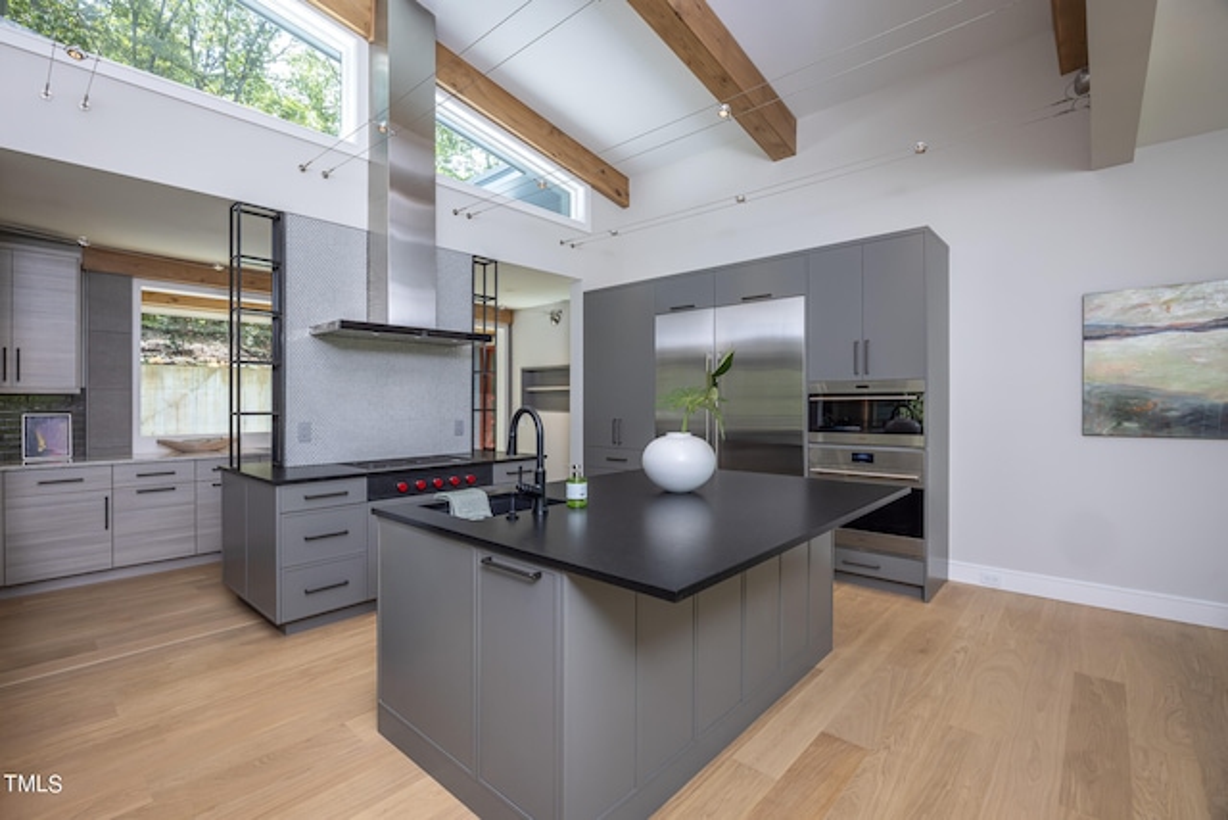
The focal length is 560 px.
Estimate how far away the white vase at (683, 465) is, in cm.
223.8
